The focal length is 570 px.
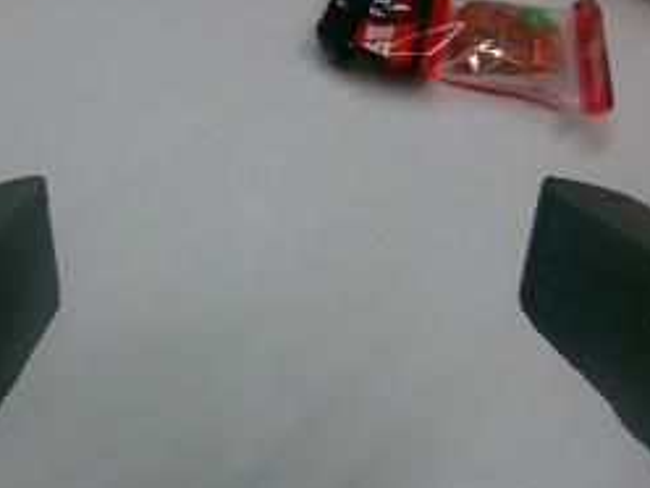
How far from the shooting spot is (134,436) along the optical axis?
0.582 feet

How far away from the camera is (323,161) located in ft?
0.875

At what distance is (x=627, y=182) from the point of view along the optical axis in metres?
0.288

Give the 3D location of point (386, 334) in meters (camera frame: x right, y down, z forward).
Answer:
(0.022, 0.033, 0.216)

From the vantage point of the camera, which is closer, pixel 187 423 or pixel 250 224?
pixel 187 423

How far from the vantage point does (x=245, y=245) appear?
0.755 ft

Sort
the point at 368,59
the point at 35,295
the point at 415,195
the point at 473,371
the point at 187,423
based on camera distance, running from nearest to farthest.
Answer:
the point at 35,295 → the point at 187,423 → the point at 473,371 → the point at 415,195 → the point at 368,59

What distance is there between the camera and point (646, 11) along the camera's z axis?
394 millimetres

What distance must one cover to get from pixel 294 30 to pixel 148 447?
9.73 inches

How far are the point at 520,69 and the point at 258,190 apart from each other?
156mm

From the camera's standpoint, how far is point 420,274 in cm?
23.6

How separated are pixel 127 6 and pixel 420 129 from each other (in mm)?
188

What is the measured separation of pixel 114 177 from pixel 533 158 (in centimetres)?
19.9

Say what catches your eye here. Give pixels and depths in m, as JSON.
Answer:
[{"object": "small packet", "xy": [465, 24], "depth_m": 0.320}]

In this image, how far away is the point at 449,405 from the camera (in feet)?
0.667

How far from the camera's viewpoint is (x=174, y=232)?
22.9 cm

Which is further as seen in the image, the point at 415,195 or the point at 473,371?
the point at 415,195

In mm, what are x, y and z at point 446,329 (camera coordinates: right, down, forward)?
(45, 32, 222)
